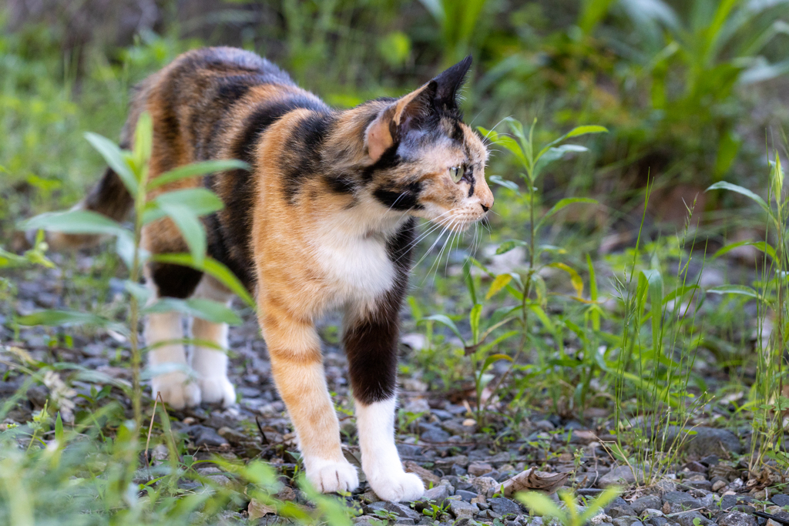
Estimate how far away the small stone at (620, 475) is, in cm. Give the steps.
Opposite edges: (597, 483), (639, 477)
Physical span ≈ 3.0 cm
Apparent span = √((639 - 597)² + (483 - 477)²) = 42 px
Focal length ≈ 3190 px
Depth = focal length × physical span / apparent span = 3190 × 3.0 / 42 = 227.9 cm
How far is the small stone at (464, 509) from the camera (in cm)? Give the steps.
Opposite edges: (445, 500), (479, 509)
Physical span ≈ 2.5 cm
Apparent span = √((479 - 445)² + (509 - 500)²) = 35 px
Depth = focal length × physical span / apparent span = 3190 × 2.5 / 35 = 227.9 cm
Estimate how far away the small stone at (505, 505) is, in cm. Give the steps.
Opposite edges: (490, 506), (519, 506)
Physical span ≈ 2.1 cm
Apparent span = 519 - 490 = 29 px
Depth = focal length × physical span / apparent span = 3190 × 2.1 / 29 = 231.0 cm
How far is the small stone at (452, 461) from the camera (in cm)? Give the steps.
Opposite edges: (435, 467), (468, 458)
Physical span ≈ 2.5 cm
Apparent span = √((468 - 435)² + (467 - 458)²) = 34 px
Depth = focal length × physical span / apparent span = 3190 × 2.5 / 34 = 234.6 cm
